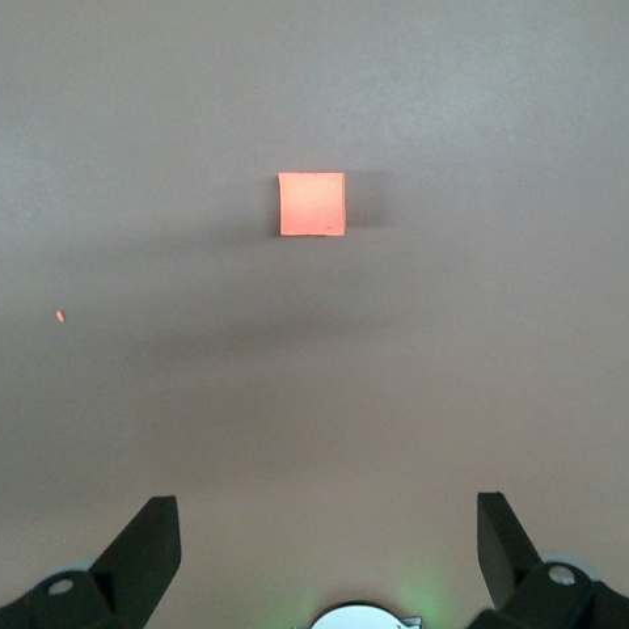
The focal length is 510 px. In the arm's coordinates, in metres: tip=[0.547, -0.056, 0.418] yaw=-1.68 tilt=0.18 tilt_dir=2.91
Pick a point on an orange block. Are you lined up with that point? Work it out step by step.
Orange block: at (311, 195)
Where the gripper would land: (356, 262)
Gap right in the image ≈ -0.043 m
Gap up in the image ≈ 0.076 m
Image right, in the arm's axes = (cos(yaw), sin(yaw)) = (cos(-1.68), sin(-1.68)) = (-0.109, -0.994)
Image up, in the arm's axes = (-sin(yaw), cos(yaw)) = (0.994, -0.109)
Move = gap right * image right + gap up * image up = -0.043 * (-0.109, -0.994) + 0.076 * (0.994, -0.109) = (0.080, 0.034) m
Goal = tip + move = (0.547, -0.056) + (0.080, 0.034) = (0.627, -0.022) m
Length of the move = sqrt(0.080^2 + 0.034^2) = 0.087 m
Lined up (within 0.02 m)? 0.087 >= 0.02, so no
